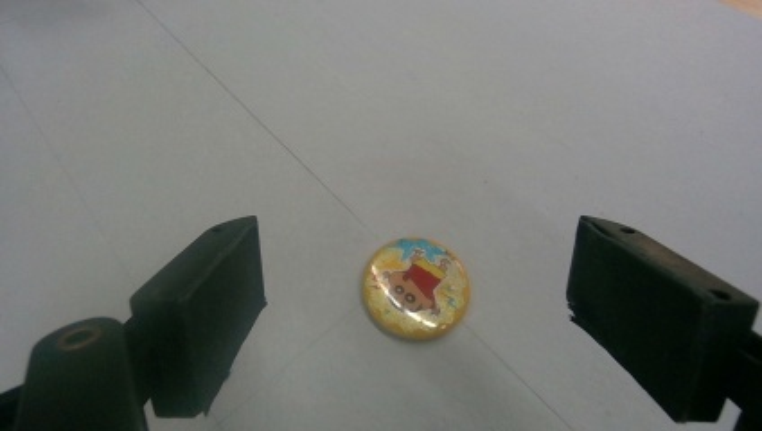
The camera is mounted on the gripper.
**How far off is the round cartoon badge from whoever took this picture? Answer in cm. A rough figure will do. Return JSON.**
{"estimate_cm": 16}

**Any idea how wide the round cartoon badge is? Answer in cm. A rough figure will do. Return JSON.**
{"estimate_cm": 4}

